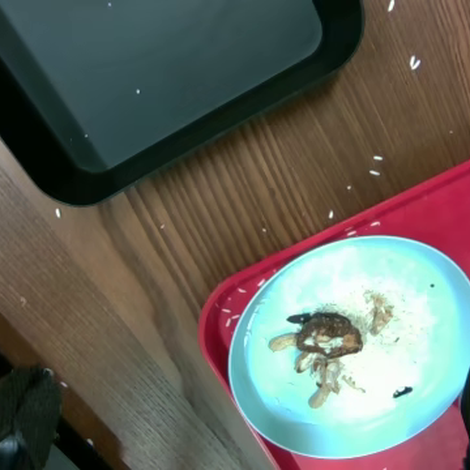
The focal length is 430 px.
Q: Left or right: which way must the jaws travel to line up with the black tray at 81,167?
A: left
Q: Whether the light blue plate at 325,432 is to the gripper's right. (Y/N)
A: Y
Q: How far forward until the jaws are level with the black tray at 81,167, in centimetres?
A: roughly 17.3 cm
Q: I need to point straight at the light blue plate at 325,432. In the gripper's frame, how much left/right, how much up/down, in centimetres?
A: right 5.1 cm / down 21.3 cm
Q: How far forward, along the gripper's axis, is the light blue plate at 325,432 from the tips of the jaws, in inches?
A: roughly 6.3 in
